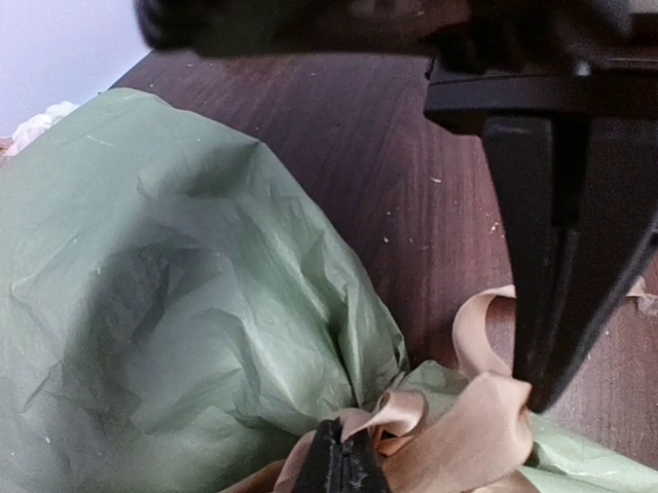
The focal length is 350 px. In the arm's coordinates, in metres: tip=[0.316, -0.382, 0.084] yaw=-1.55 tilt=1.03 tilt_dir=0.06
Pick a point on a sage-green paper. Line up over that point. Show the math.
Sage-green paper: pixel (190, 315)
Going straight down, the gripper lands at: (350, 447)
Offset right in the image ~ -0.053 m
Offset up in the image ~ 0.038 m
Image right, in the arm's axes = (cos(yaw), sin(yaw)) = (cos(-1.55), sin(-1.55)) = (0.021, -1.000)
Image up, in the arm's axes = (-sin(yaw), cos(yaw)) = (1.000, 0.021)
Move = offset right * image right + offset up * image up = -0.053 * (0.021, -1.000) + 0.038 * (1.000, 0.021) = (0.037, 0.054) m
Goal = tip + move = (0.316, -0.382) + (0.037, 0.054) = (0.353, -0.328) m
Distance to move = sqrt(0.037**2 + 0.054**2) = 0.065 m
Already lined up (within 0.02 m)? 0.065 >= 0.02, so no
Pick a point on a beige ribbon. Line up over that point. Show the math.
Beige ribbon: pixel (474, 449)
Going straight down, the gripper lands at: (350, 447)
Offset right in the image ~ 0.035 m
Offset up in the image ~ -0.007 m
Image right, in the arm's axes = (cos(yaw), sin(yaw)) = (cos(-1.55), sin(-1.55)) = (0.021, -1.000)
Image up, in the arm's axes = (-sin(yaw), cos(yaw)) = (1.000, 0.021)
Move = offset right * image right + offset up * image up = 0.035 * (0.021, -1.000) + (-0.007) * (1.000, 0.021) = (-0.006, -0.035) m
Goal = tip + move = (0.316, -0.382) + (-0.006, -0.035) = (0.310, -0.417) m
Distance to move = sqrt((-0.006)**2 + (-0.035)**2) = 0.036 m
Already lined up (within 0.02 m)? 0.036 >= 0.02, so no
